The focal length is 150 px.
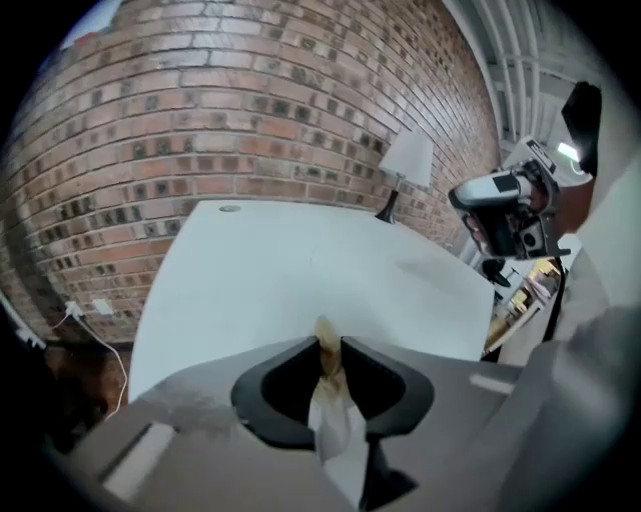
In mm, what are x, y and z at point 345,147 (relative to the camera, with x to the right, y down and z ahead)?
(73, -418, 476)

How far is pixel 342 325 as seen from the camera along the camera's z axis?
0.15 meters

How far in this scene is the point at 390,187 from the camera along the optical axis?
69.0cm

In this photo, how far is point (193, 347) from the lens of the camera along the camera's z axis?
91 mm

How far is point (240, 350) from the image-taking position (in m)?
0.10

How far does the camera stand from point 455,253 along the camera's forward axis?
225.5cm

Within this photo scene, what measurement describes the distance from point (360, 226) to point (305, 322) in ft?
1.22

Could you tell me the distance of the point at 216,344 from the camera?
0.10m

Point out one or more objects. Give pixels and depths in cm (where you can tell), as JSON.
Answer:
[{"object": "brick wall", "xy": [251, 111]}, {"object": "tissue", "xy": [331, 401]}, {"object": "white-shaded lamp", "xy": [406, 161], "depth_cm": 43.9}, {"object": "tabletop", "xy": [301, 261], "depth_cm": 22.8}]

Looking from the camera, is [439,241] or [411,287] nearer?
[411,287]

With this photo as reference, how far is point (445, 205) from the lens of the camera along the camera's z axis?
1.09 meters

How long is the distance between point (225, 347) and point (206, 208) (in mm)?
370

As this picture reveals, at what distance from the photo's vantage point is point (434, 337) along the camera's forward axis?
0.508 feet

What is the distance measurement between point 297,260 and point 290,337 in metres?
0.12

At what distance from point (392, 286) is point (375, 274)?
34 mm

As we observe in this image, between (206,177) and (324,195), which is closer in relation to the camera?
(206,177)

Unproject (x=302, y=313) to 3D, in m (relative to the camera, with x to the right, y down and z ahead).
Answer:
(-0.023, 0.055, 0.152)

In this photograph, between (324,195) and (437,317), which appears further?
(324,195)
